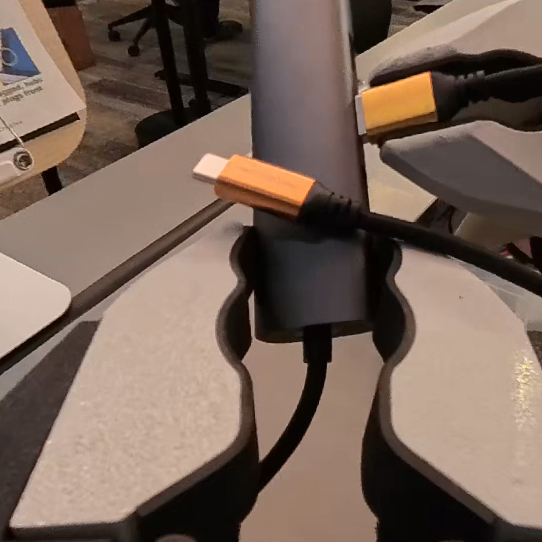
Question: Estimate the distance from the camera to the dark grey USB hub located at [301, 70].
(A) 19 centimetres
(B) 28 centimetres
(C) 13 centimetres
(D) 40 centimetres
Answer: (C)

Question: Depth reading at the orange plug located at [396, 104]?
(A) 13 centimetres
(B) 7 centimetres
(C) 46 centimetres
(D) 24 centimetres
Answer: (A)

Question: Estimate the camera's range to the spot at [24, 227].
(A) 110 centimetres
(B) 55 centimetres
Answer: (B)

